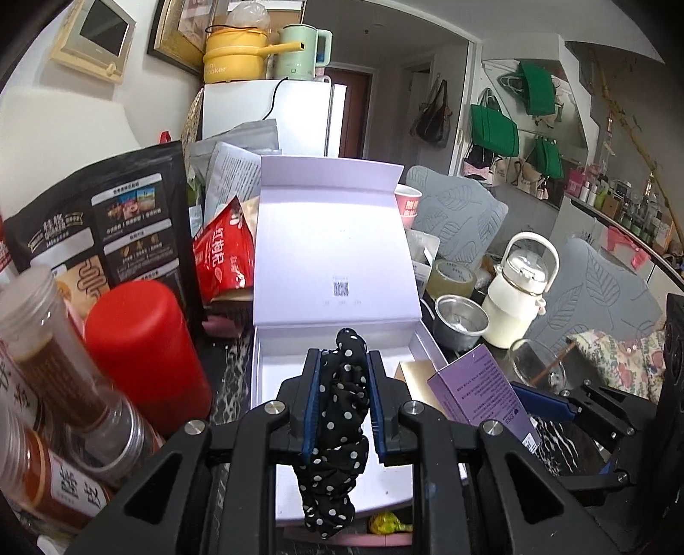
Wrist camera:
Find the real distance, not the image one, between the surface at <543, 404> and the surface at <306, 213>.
36.1 cm
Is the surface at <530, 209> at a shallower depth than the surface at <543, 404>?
No
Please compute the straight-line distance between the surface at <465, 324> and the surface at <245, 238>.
37.7 cm
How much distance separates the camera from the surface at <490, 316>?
37.5 cm
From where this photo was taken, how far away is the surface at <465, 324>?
41.3 cm
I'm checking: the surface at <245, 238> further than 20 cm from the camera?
Yes
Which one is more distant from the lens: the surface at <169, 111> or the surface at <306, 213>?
The surface at <169, 111>
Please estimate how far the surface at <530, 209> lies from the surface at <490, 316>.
201.2 cm
